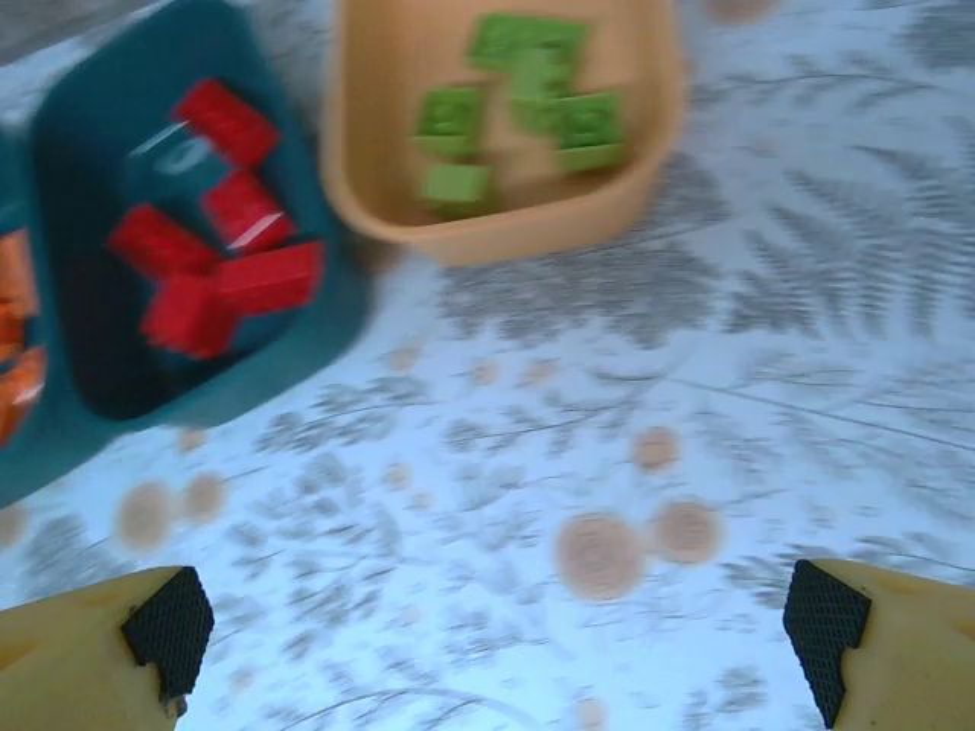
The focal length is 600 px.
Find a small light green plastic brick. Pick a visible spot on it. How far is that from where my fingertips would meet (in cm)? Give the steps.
Where the fingertips would meet: pixel (499, 591), depth ≈ 9.3 cm
Small light green plastic brick: pixel (448, 128), depth ≈ 32.2 cm
Forward = object depth - fingertip depth = 32.2 - 9.3 = 22.9 cm
Right of the fingertips ≈ -2.5 cm
Down from the fingertips ≈ -16.4 cm
Distance = √(forward² + right² + down²) = √(22.9² + (-2.5)² + (-16.4)²) = 28.3 cm
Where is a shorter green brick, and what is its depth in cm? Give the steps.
Location: (540, 79)
Opposite edges: (511, 81), (559, 97)
Span in the image = √((559 - 511)² + (97 - 81)²) = 51 px
True span ≈ 2.6 cm
Distance from the camera = focal length × true span / span in the image = 600 × 2.6 / 51 = 30.6 cm
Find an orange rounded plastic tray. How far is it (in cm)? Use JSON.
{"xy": [398, 49], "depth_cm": 35.9}
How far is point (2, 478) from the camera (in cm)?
30.9
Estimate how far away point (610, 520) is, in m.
0.273
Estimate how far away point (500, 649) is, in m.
0.272
